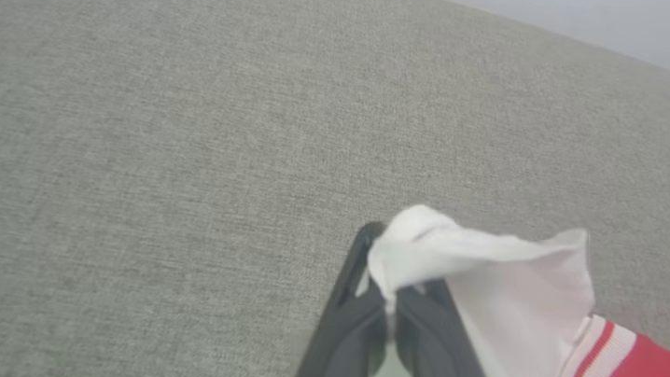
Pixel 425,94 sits 0.268 meters from the camera.
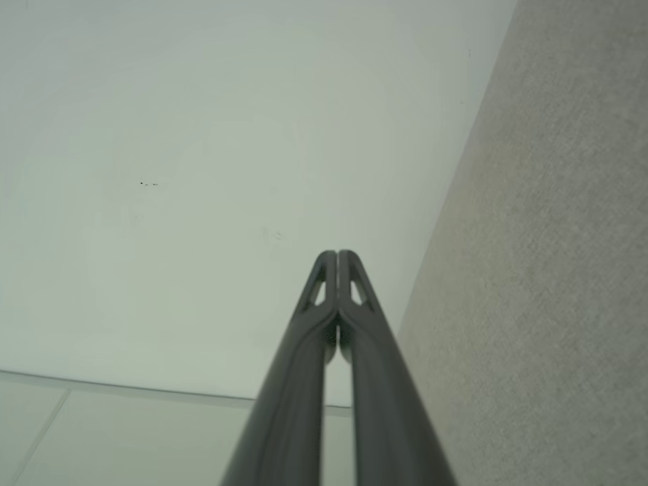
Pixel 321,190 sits 0.646 meters from the camera.
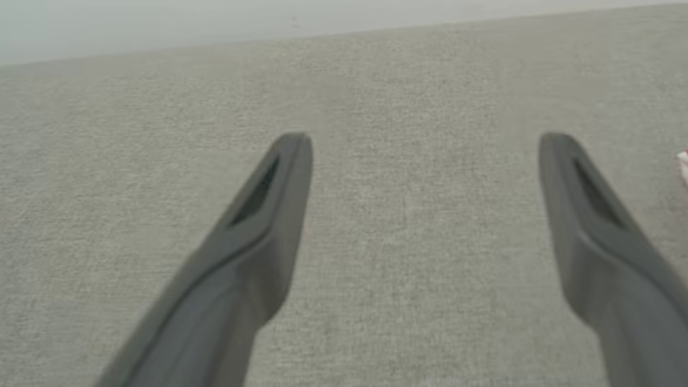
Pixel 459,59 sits 0.393 meters from the camera.
